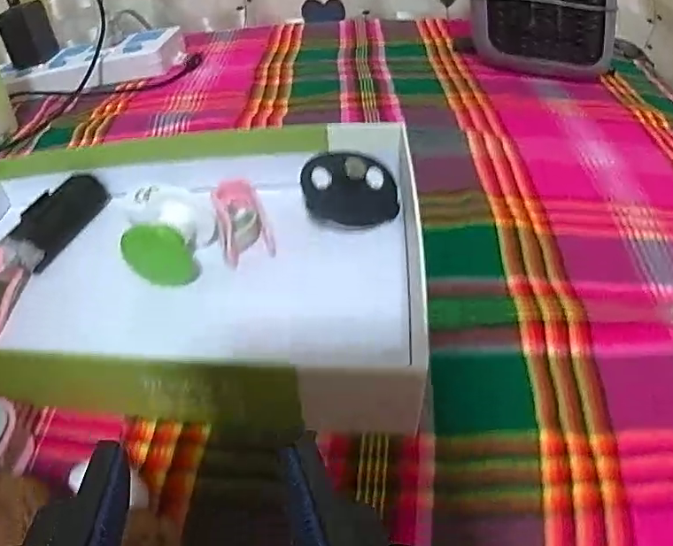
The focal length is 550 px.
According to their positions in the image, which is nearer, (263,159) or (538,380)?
(538,380)

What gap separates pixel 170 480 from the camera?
0.529 ft

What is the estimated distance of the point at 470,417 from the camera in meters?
0.176

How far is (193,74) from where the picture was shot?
433 mm

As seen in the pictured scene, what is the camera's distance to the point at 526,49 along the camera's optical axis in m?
0.376

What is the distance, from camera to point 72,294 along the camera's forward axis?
0.230 m

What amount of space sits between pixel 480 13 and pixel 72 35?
479 mm

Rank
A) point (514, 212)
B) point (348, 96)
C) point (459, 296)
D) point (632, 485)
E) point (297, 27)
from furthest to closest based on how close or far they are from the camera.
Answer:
1. point (297, 27)
2. point (348, 96)
3. point (514, 212)
4. point (459, 296)
5. point (632, 485)

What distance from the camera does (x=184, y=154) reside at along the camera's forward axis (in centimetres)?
26.9

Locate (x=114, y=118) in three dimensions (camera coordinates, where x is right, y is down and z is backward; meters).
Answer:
(-0.159, -0.119, -0.371)

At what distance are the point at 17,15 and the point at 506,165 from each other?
0.448 meters

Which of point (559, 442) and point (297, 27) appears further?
point (297, 27)

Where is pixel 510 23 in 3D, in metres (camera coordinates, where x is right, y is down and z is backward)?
(0.140, -0.186, -0.368)

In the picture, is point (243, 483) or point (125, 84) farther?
point (125, 84)

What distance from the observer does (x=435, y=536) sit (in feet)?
0.477

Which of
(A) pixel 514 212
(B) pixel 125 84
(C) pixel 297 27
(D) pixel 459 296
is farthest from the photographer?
(C) pixel 297 27

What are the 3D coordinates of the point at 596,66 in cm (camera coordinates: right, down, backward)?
(21.0, -15.8, -36.9)

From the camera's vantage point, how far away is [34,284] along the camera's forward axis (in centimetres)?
23.7

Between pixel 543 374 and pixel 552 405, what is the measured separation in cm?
1.3

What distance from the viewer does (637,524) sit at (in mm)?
141

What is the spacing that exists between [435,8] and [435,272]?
16.89 inches

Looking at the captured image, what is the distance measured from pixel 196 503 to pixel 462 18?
54.5 centimetres

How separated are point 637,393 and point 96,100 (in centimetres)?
43.2
